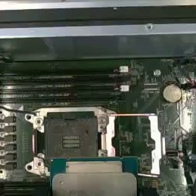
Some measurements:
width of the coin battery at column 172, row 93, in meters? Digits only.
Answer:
0.022
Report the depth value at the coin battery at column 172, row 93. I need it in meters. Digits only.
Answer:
0.332
